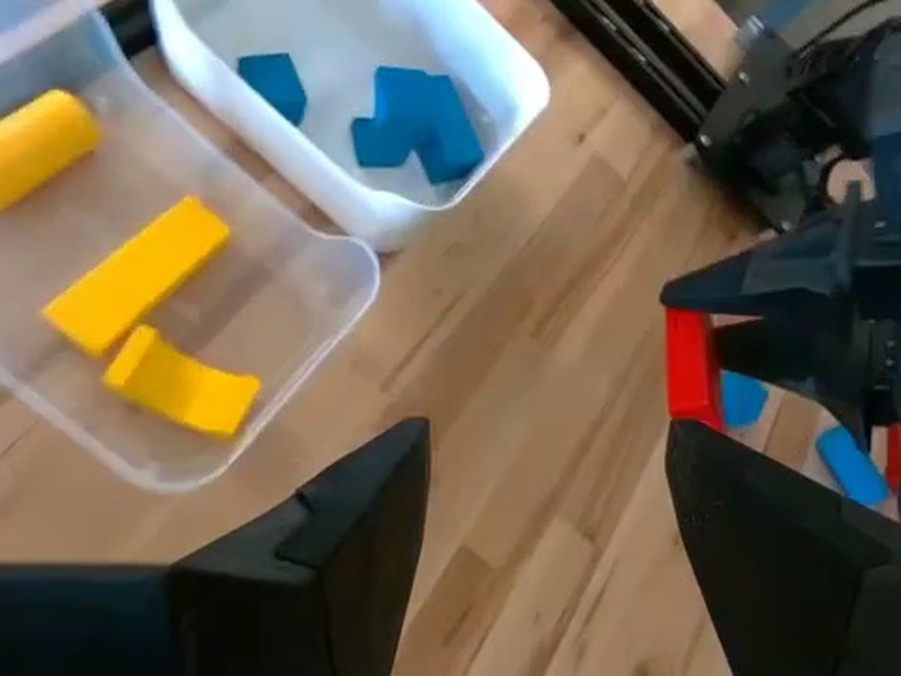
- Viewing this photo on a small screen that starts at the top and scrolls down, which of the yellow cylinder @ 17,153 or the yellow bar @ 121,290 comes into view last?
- the yellow bar
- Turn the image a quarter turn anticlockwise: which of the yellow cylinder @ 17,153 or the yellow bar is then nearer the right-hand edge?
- the yellow bar
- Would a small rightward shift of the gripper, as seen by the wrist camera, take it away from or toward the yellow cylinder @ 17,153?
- away from
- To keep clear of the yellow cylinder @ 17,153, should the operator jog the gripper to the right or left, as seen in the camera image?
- right
